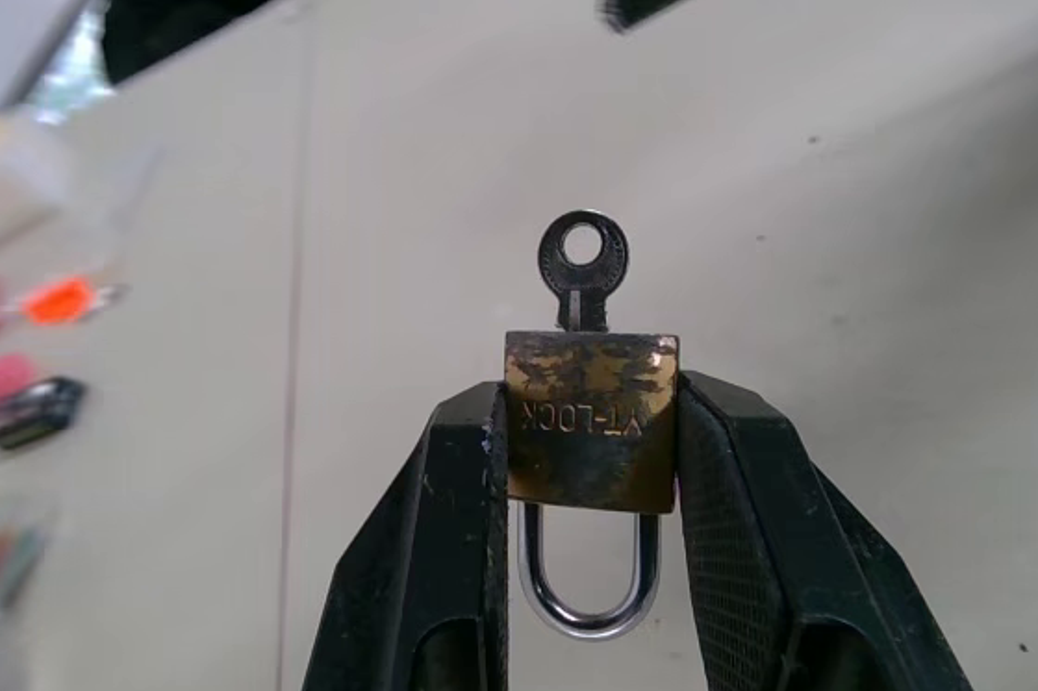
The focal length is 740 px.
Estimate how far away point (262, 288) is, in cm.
37.0
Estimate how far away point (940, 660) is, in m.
0.057
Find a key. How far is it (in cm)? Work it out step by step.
Position in the image: (584, 265)
Endpoints: (540, 270), (627, 270)
Size in the image = 627 − 540 = 87 px
Real size ≈ 1.3 cm
Distance = focal length × real size ÷ size in the image = 740 × 1.3 ÷ 87 = 11.1 cm
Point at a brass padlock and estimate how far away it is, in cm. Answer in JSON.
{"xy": [592, 419], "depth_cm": 9.5}
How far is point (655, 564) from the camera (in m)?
0.104
